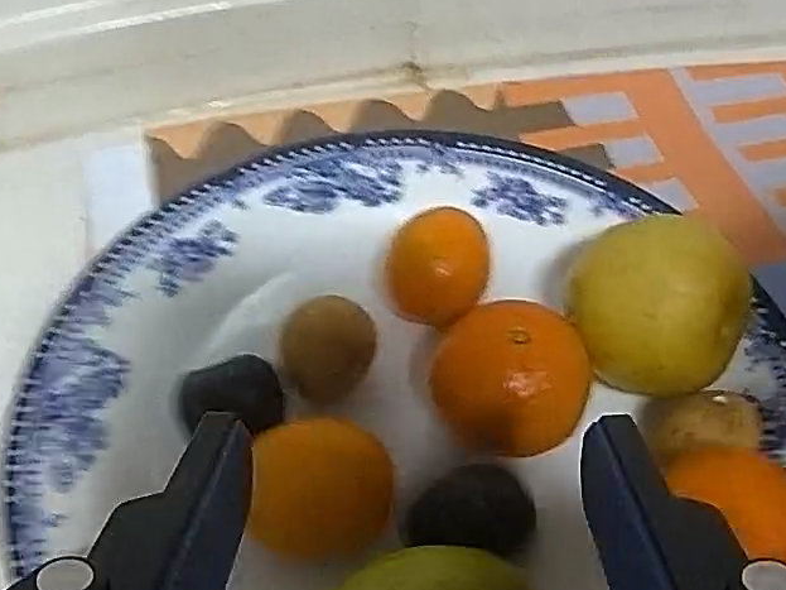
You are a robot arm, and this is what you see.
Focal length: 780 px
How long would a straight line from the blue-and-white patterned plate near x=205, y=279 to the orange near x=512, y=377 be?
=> 9.7 cm.
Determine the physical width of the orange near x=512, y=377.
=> 3.9 cm.
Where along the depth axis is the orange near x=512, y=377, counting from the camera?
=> 17.6 cm.
